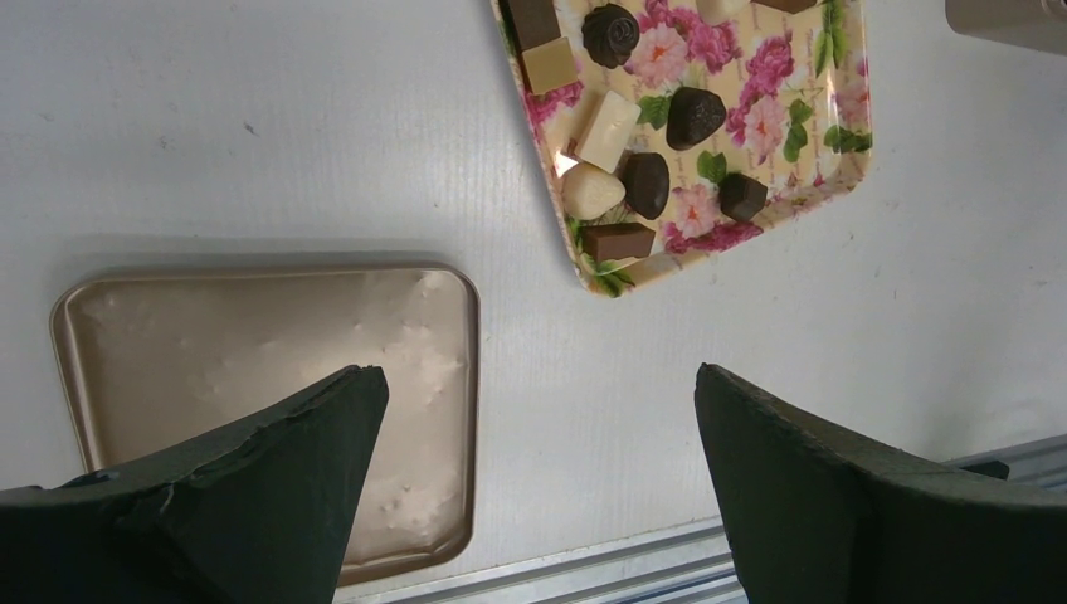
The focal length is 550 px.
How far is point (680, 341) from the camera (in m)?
0.357
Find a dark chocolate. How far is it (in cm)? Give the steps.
Position in the image: (698, 110)
Edge pixels: (692, 146), (701, 89)
Size in pixels = sqrt((701 - 692)^2 + (146 - 89)^2) = 58 px
True size: about 3.0 cm
Distance from the camera = focal length * true size / size in pixels = 550 * 3.0 / 58 = 28.4 cm
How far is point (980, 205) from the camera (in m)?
0.416
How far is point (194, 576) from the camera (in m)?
0.071
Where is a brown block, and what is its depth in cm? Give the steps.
Position in the image: (550, 68)
Edge pixels: (526, 75), (573, 58)
Size in pixels = sqrt((573 - 526)^2 + (75 - 58)^2) = 50 px
True size: about 2.4 cm
Distance from the camera = focal length * true size / size in pixels = 550 * 2.4 / 50 = 26.4 cm
